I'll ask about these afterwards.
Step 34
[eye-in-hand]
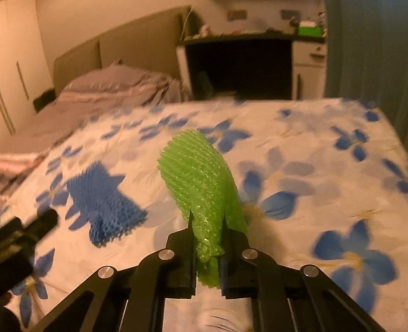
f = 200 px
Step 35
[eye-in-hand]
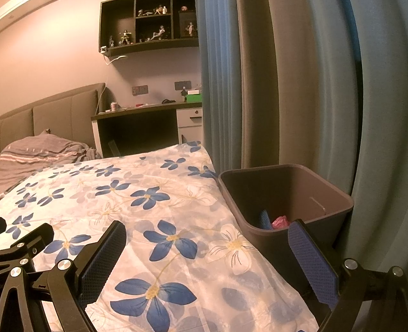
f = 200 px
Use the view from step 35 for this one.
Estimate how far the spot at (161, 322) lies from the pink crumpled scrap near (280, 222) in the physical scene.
15 inches.
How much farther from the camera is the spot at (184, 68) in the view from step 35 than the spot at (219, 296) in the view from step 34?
69 inches.
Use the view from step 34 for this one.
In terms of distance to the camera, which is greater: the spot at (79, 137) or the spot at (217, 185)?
The spot at (79, 137).
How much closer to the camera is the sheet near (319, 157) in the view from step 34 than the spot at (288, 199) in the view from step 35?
10 inches.
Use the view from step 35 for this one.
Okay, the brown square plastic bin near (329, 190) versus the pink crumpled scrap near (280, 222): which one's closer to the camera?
The brown square plastic bin.
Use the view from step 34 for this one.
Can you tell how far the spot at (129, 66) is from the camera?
56 inches.
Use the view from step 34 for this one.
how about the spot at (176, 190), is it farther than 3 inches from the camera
Yes.
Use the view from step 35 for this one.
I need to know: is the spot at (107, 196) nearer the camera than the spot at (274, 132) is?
Yes.
